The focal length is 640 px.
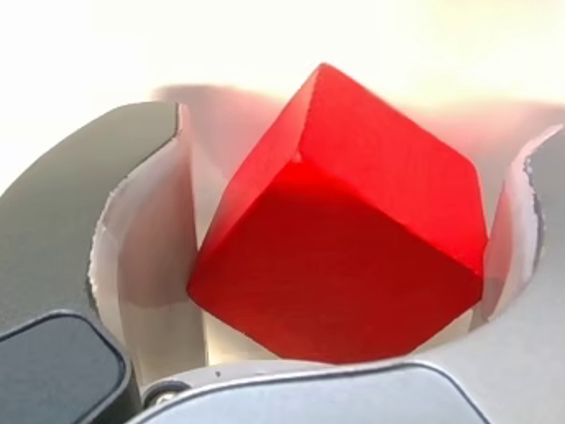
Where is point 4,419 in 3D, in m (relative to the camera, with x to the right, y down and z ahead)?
(-0.028, 0.021, 0.062)

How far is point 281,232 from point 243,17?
4.7cm

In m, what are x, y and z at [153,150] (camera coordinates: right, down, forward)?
(-0.020, -0.009, 0.095)

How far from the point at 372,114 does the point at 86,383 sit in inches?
3.17

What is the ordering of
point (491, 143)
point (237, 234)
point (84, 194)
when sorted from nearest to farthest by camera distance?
point (84, 194)
point (237, 234)
point (491, 143)

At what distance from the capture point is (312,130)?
110mm

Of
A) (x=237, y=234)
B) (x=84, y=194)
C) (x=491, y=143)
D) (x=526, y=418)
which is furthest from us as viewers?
(x=491, y=143)

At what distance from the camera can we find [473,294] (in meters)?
0.11

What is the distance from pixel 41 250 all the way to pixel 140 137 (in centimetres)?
2.7

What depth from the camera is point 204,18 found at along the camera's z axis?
0.13 m

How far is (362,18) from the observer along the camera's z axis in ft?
0.41

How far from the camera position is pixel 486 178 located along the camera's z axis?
0.471 feet

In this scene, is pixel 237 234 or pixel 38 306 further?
pixel 237 234

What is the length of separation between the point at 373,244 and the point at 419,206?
0.01 metres

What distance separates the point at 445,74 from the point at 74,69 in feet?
0.27

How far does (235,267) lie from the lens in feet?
0.38

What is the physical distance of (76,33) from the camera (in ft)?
0.45

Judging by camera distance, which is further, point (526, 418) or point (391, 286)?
point (391, 286)

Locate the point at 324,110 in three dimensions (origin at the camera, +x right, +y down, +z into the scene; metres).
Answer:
(0.007, -0.018, 0.117)

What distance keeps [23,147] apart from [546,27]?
0.401ft

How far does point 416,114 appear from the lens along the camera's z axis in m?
0.14

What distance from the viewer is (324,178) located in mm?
105

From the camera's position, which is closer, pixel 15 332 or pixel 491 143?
pixel 15 332
